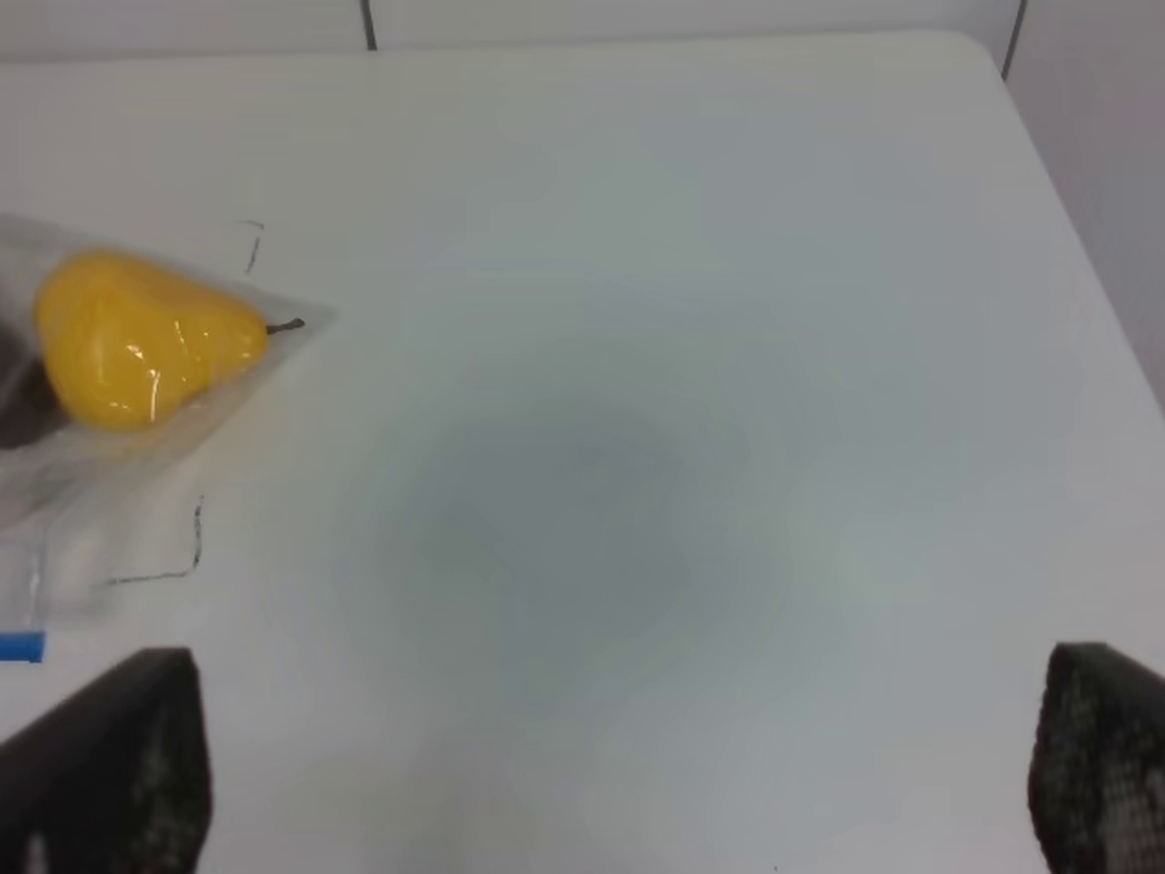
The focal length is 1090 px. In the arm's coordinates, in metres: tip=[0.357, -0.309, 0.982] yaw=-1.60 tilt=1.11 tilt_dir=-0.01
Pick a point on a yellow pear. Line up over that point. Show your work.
Yellow pear: pixel (142, 339)
Going straight down, the gripper lands: below the picture
Gap right in the picture ≈ -0.199 m
Gap up in the picture ≈ 0.289 m
Picture right, in the arm's axes = (cos(yaw), sin(yaw)) = (cos(-1.60), sin(-1.60)) = (-0.029, -1.000)
Picture up, in the arm's axes = (-sin(yaw), cos(yaw)) = (1.000, -0.029)
Move = gap right × picture right + gap up × picture up = -0.199 × (-0.029, -1.000) + 0.289 × (1.000, -0.029) = (0.295, 0.191) m
Goal = tip + move = (0.357, -0.309) + (0.295, 0.191) = (0.652, -0.118) m
Length of the move = √(0.295² + 0.191²) = 0.351 m
Lined up already (within 0.02 m)? 0.351 ≥ 0.02, so no
